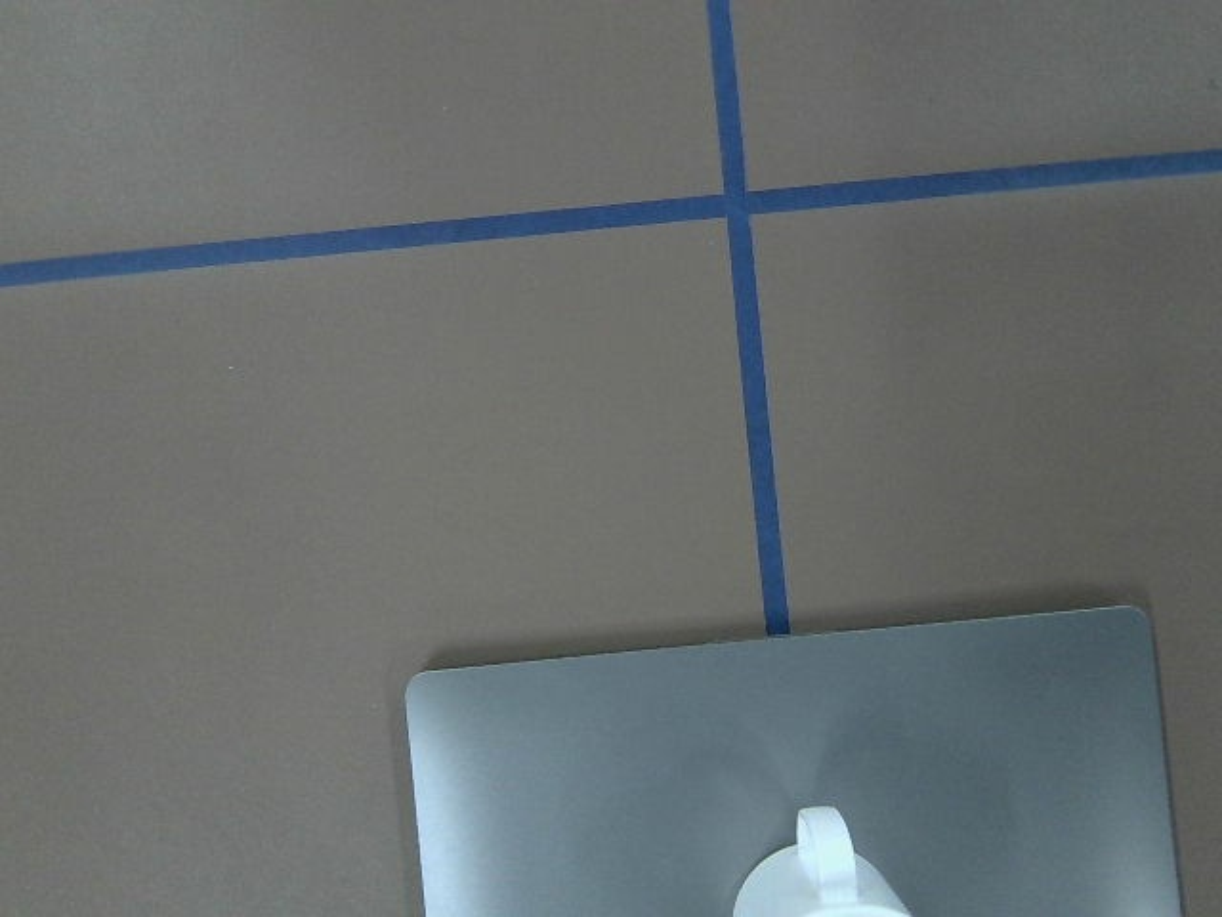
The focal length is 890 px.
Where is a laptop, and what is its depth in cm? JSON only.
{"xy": [631, 784], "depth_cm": 35.5}
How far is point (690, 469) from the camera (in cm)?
36.6
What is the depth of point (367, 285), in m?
0.371
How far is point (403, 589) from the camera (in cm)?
36.9
